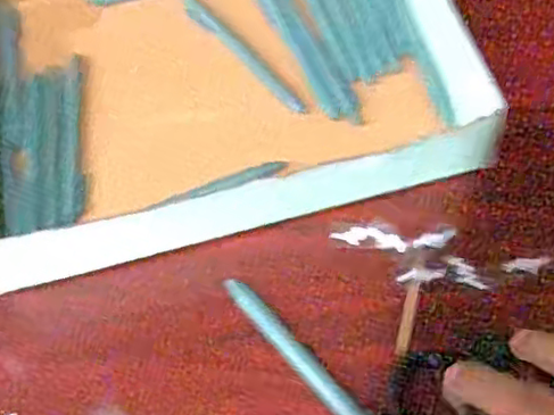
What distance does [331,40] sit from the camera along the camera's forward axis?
0.492 metres

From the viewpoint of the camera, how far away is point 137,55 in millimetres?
507

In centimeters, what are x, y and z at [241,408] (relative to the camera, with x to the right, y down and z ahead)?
(-1.8, 10.3, 37.4)

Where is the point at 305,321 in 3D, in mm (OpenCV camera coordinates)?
(16, 62, 401)

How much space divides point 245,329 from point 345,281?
62 millimetres

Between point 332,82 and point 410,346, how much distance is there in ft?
0.591

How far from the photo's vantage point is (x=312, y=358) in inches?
15.31

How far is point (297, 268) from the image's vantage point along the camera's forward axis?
418 millimetres

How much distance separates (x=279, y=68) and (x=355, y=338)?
0.193m

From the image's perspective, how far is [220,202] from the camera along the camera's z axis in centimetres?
41.9

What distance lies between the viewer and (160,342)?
39.6 cm

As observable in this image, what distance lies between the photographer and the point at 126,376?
1.286 feet

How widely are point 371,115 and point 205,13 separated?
152 mm

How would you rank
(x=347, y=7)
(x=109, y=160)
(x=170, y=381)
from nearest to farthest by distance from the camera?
1. (x=170, y=381)
2. (x=109, y=160)
3. (x=347, y=7)

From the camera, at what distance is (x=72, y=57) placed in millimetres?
500

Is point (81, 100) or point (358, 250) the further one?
point (81, 100)

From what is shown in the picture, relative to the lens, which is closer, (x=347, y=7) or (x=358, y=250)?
(x=358, y=250)

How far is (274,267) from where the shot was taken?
419 mm

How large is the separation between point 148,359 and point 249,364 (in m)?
0.055

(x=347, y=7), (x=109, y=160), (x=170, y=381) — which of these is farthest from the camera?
(x=347, y=7)

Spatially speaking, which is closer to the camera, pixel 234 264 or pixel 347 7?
pixel 234 264

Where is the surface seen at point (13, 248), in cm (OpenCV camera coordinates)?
(-14.1, 2.2, 39.5)
